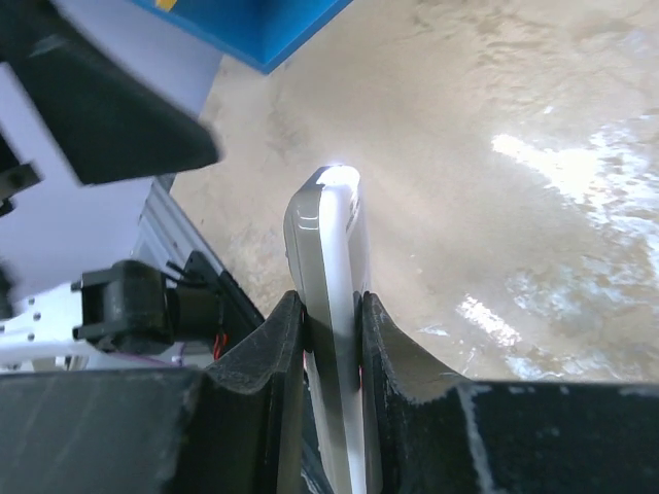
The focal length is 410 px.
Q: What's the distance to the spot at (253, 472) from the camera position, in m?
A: 0.060 meters
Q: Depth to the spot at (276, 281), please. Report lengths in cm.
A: 43.9 centimeters
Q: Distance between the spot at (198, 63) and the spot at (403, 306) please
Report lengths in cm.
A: 47.5 centimeters
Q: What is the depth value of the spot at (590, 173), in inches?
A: 9.8 inches
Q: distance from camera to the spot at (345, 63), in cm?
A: 40.4 centimeters
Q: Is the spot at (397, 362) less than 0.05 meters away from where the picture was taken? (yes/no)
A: no
